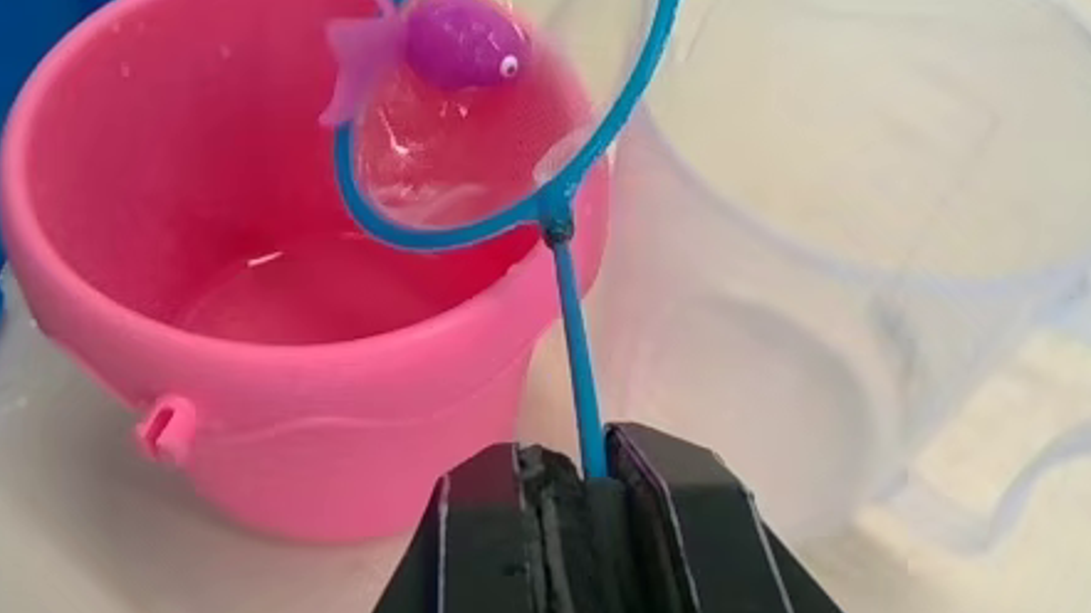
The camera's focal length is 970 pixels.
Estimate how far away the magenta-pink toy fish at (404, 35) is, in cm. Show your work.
Real size ≈ 3.7 cm
Edge pixels: (330, 29), (527, 46)
Size in pixels = √((527 - 330)² + (46 - 29)²) = 198 px
Distance = focal length · real size / size in pixels = 970 · 3.7 / 198 = 18.1 cm
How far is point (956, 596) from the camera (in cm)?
24.6
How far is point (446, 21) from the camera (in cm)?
18.4
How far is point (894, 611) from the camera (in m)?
0.243
